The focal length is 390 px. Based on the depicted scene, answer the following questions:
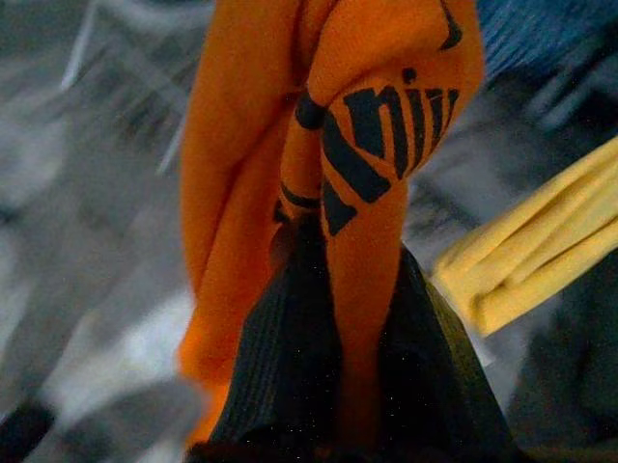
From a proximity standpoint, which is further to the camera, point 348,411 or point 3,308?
point 3,308

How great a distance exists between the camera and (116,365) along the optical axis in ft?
2.304

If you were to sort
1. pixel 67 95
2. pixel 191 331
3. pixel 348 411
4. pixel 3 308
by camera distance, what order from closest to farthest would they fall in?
pixel 348 411, pixel 191 331, pixel 3 308, pixel 67 95

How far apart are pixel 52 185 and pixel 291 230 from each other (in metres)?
0.962

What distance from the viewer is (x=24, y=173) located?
33.76 inches

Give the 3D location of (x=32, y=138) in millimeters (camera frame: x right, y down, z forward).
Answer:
(-639, -207, 899)

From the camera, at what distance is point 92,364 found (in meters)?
0.694

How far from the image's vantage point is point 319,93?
6.4 cm

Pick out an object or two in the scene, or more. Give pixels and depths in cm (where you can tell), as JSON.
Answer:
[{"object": "orange shirt", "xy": [385, 126], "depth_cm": 5.9}, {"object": "yellow garment", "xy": [525, 270]}]

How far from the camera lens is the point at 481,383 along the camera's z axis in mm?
57

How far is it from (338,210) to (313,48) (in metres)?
0.031

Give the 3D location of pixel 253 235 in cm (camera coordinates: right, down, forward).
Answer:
(-1.5, 0.2, 10.4)

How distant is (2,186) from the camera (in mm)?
835

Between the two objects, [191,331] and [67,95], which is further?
[67,95]

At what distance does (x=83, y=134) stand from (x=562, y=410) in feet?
4.220

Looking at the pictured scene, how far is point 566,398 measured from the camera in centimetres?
89.3

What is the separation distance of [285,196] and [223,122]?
0.022 m

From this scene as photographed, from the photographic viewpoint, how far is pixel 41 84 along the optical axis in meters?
0.983
